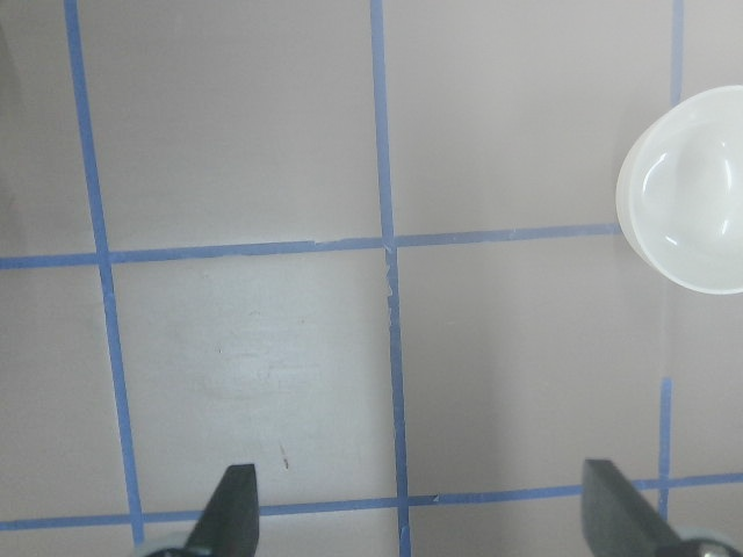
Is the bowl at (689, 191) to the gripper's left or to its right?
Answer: Right.
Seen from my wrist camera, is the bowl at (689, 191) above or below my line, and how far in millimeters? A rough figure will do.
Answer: It's 99 millimeters up.
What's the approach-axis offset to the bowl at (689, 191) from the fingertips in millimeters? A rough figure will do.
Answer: 307 millimeters.
